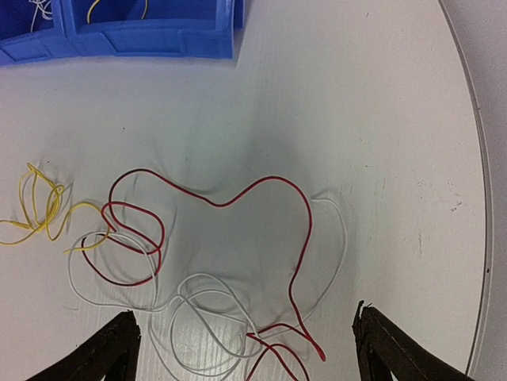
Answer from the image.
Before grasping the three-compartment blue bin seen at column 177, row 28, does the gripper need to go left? Yes
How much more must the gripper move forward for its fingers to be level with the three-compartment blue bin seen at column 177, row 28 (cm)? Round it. 16 centimetres
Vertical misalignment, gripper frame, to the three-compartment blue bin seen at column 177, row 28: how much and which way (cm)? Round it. Up 12 centimetres
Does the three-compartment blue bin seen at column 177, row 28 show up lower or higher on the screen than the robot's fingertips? Higher
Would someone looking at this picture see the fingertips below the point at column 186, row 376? No
